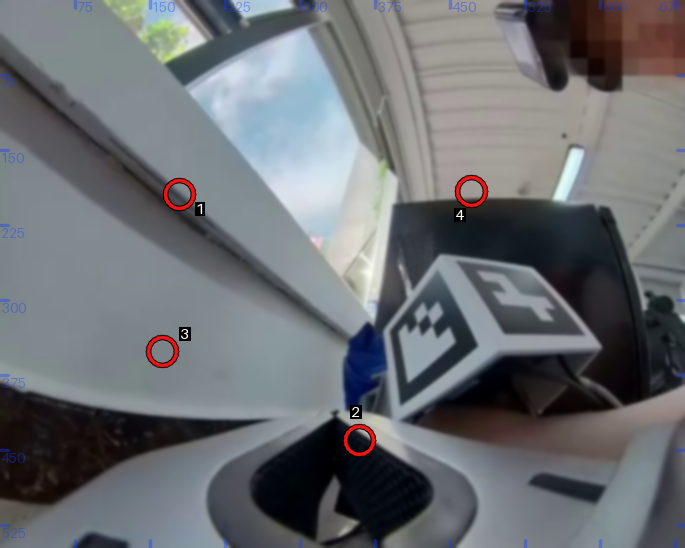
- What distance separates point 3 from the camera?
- The camera is 16.7 cm from point 3.
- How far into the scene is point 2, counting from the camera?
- Estimated at 6.2 cm.
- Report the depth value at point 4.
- The camera is 288.8 cm from point 4.
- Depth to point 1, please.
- Approximately 17.2 cm.
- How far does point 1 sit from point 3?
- roughly 15.0 cm
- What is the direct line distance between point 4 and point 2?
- Estimated: 358.7 cm.
